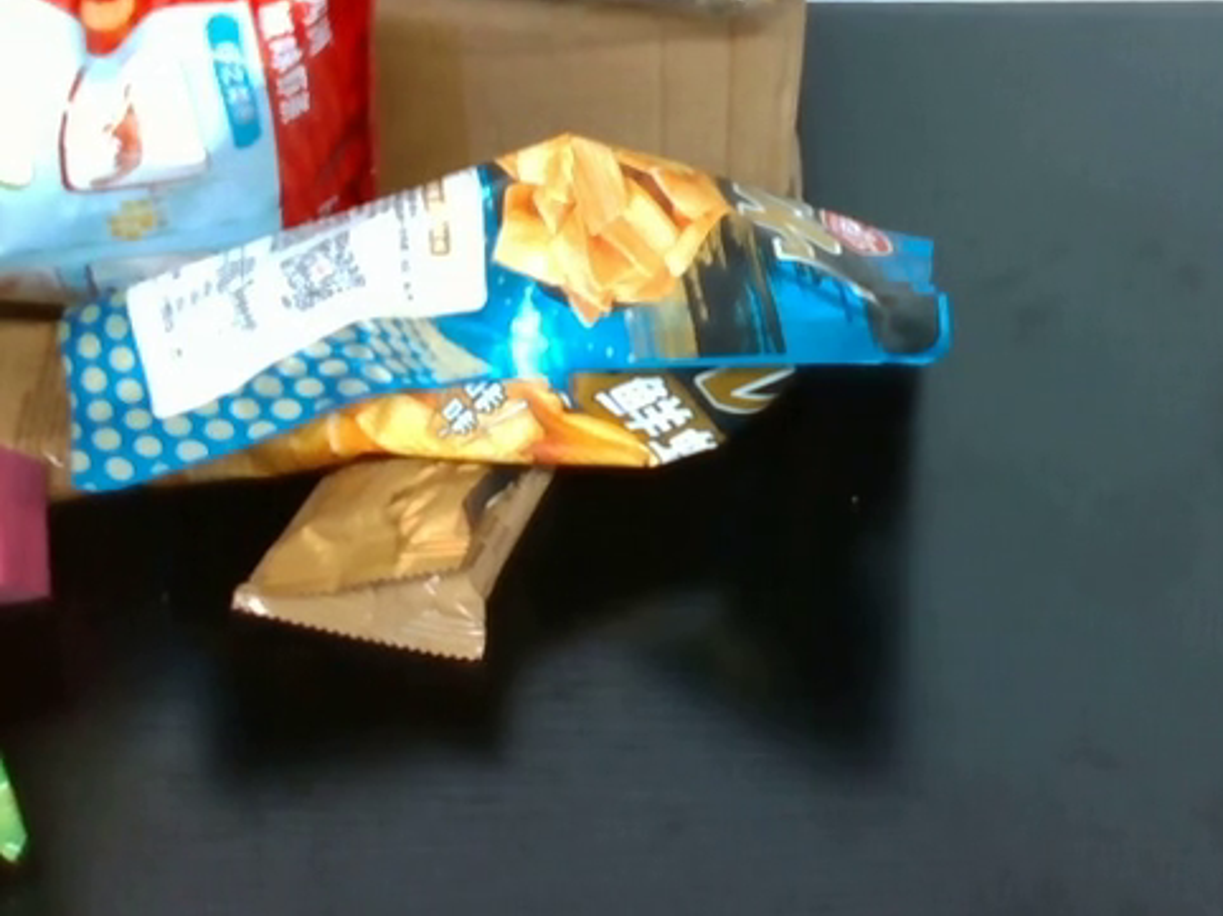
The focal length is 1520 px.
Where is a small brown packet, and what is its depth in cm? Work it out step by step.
Pixel: (392, 556)
Edge pixels: (370, 639), (408, 460)
Apparent size = sqrt((408 - 370)^2 + (639 - 460)^2) = 183 px
Physical size ≈ 4.4 cm
Distance from the camera = focal length * physical size / apparent size = 1520 * 4.4 / 183 = 36.5 cm
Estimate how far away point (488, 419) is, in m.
0.36
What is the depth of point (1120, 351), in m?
0.47
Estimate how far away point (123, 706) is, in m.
0.36
